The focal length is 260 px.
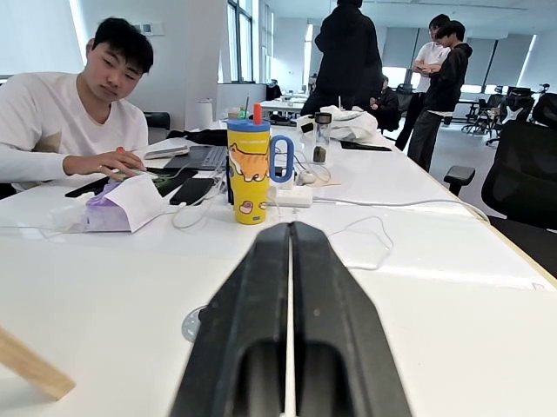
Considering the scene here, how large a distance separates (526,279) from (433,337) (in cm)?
25.3

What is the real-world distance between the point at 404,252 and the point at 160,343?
1.412 ft

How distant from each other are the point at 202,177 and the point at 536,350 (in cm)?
84.2

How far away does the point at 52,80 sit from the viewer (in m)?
0.842

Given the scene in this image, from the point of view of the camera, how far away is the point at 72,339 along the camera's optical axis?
31.0 centimetres

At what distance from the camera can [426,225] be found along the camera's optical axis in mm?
613

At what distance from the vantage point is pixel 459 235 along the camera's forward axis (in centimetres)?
57.1

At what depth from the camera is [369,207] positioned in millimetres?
696

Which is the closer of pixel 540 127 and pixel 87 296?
pixel 87 296

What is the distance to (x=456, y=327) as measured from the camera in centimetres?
34.6

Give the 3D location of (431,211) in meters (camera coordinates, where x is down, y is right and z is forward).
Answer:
(-0.023, 0.379, 0.682)

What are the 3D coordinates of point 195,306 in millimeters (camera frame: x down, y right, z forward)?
(118, -121, 364)

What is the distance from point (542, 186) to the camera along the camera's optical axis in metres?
1.164

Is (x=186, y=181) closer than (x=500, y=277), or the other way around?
(x=500, y=277)

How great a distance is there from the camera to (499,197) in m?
1.237

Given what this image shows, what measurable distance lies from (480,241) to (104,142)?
4.015 ft

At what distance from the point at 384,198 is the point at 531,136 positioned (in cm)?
106.0

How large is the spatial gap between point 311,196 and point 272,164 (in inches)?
6.23

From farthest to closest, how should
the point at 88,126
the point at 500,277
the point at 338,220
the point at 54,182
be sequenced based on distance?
1. the point at 88,126
2. the point at 54,182
3. the point at 338,220
4. the point at 500,277

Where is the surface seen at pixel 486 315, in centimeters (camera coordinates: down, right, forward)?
(13.2, 28.1, 36.5)

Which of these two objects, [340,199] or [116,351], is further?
[340,199]

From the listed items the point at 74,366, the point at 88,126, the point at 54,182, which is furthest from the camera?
the point at 88,126

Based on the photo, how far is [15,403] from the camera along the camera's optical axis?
0.241 m
